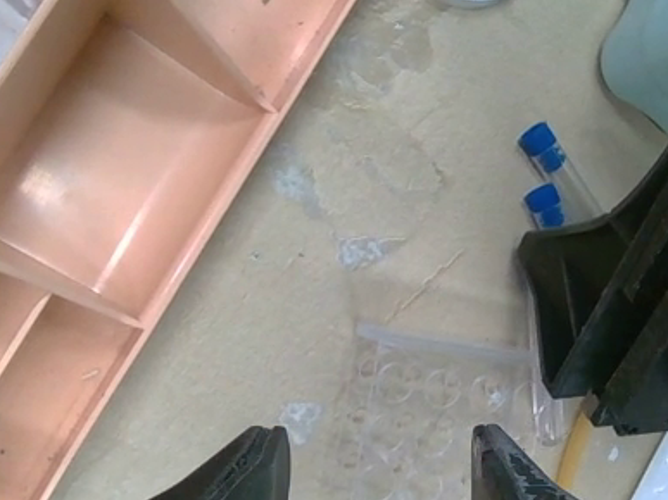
### Give me the depth of the point at [378, 318].
29.7 centimetres

### How much distance separates the camera from the point at [563, 219]?
30.6 centimetres

### Give me the range from the camera to the point at [437, 259].
30.3 centimetres

